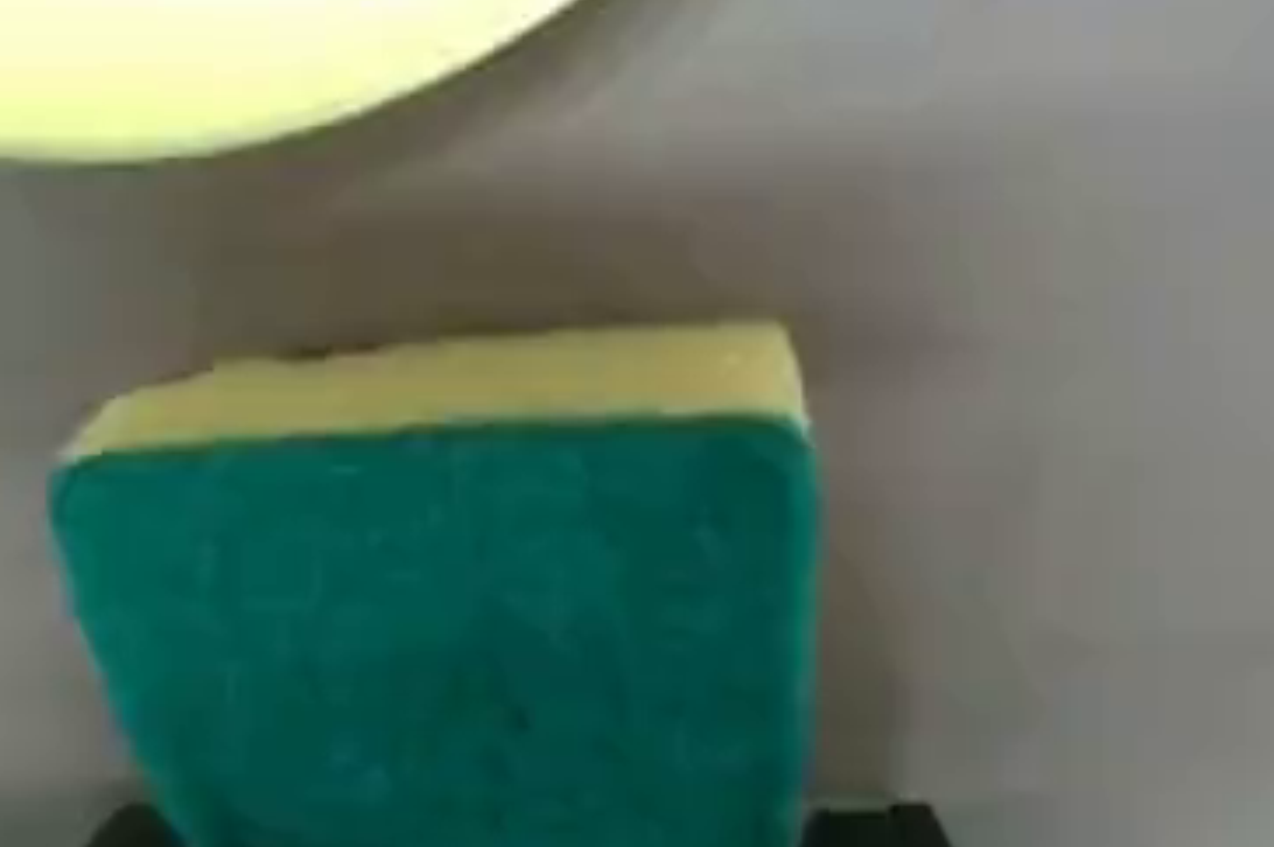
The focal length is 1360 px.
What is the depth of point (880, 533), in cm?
15.3
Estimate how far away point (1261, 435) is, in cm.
15.1
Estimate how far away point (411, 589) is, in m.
0.115
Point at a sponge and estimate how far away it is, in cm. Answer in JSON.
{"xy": [446, 617], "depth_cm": 11.6}
